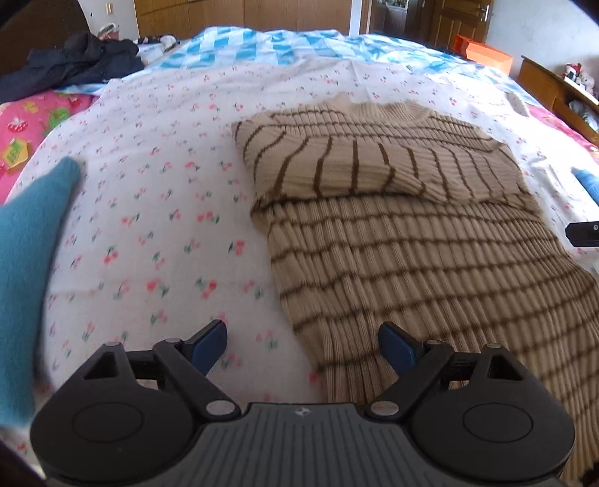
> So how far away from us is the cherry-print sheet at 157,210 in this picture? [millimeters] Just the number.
221
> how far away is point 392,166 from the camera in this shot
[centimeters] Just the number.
21.8
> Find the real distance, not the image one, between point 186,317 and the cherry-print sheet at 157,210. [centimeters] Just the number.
11.3
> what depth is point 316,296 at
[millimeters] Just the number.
168
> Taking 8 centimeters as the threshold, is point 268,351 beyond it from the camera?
yep
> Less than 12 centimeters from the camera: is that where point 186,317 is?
nope
